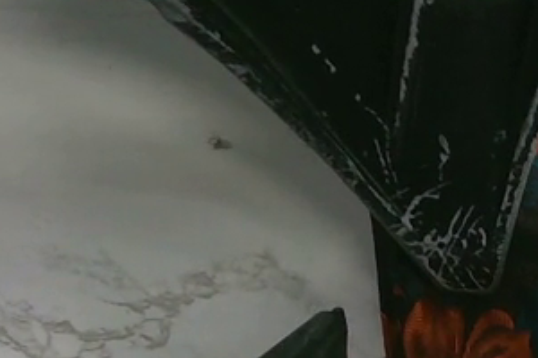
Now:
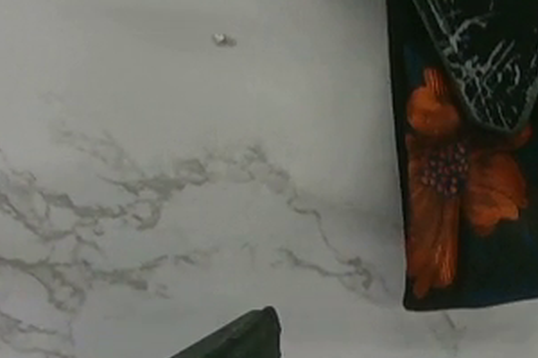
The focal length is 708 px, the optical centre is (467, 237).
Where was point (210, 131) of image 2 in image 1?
[214, 241]
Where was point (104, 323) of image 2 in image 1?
out of view
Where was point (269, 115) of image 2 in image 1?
[277, 218]
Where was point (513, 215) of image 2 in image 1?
moved
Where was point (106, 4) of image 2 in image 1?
[86, 116]
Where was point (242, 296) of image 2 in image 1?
out of view
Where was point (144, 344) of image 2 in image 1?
out of view
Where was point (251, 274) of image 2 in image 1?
out of view
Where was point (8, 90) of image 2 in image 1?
out of view
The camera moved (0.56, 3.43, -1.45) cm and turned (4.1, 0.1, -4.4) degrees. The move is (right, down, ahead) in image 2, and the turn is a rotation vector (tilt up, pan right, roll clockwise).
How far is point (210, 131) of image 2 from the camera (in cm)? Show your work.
Same point in image 1: (214, 241)
Lens distortion: small
Corrected for the turn = (214, 241) rotated by (-4.1, -0.1, 4.4) degrees = (211, 272)
Disparity in y = 272 - 131 = 141 px
Pixels from centre = 272 - 237 = 35 px
Depth = (focal length * move down - pixels from centre * move ahead) / disparity = (708 * 3.43 - 35 * (-1.45)) / 141 = (2428.44 - (-50.75)) / 141 = 2479.19 / 141 = 17.6 cm
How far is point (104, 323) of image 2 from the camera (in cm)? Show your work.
Same point in image 1: out of view, so can't triangulate
Estimated depth ~ 18.1 cm
